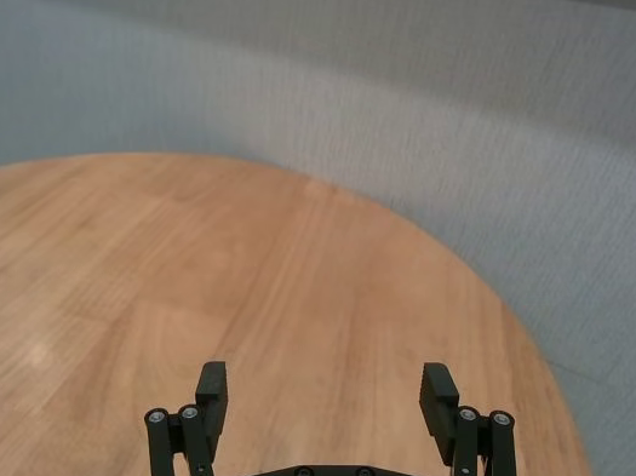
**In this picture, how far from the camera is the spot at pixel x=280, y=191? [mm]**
498 mm.

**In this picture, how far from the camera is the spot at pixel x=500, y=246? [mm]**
468 mm.

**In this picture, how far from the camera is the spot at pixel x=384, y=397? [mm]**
297 mm.

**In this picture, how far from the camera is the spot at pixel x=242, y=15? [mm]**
481 mm.

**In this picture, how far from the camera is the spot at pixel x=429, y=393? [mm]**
160 mm.

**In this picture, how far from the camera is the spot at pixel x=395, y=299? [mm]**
377 mm.

